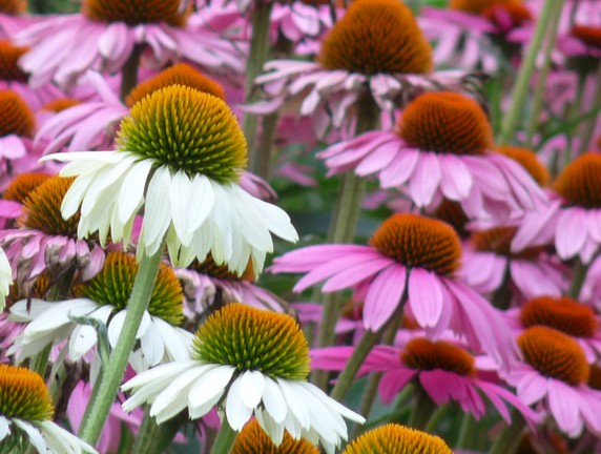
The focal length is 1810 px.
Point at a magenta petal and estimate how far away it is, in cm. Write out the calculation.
Location: (384, 296)
Edges: (369, 329), (399, 265)
Span in the image = √((399 − 369)² + (329 − 265)²) = 71 px
Real span ≈ 2.4 cm
Depth = focal length × real span ÷ span in the image = 1810 × 2.4 ÷ 71 = 61.2 cm
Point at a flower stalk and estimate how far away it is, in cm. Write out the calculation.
Location: (121, 348)
Edges: (89, 442), (161, 245)
Span in the image = √((161 − 89)² + (442 − 245)²) = 210 px
Real span ≈ 5.5 cm
Depth = focal length × real span ÷ span in the image = 1810 × 5.5 ÷ 210 = 47.4 cm
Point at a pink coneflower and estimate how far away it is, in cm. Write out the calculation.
Location: (408, 272)
Edges: (277, 258), (506, 327)
Span in the image = √((506 − 277)² + (327 − 258)²) = 239 px
Real span ≈ 8.5 cm
Depth = focal length × real span ÷ span in the image = 1810 × 8.5 ÷ 239 = 64.4 cm
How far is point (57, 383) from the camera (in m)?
0.541
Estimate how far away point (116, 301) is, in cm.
52.6
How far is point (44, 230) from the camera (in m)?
0.557
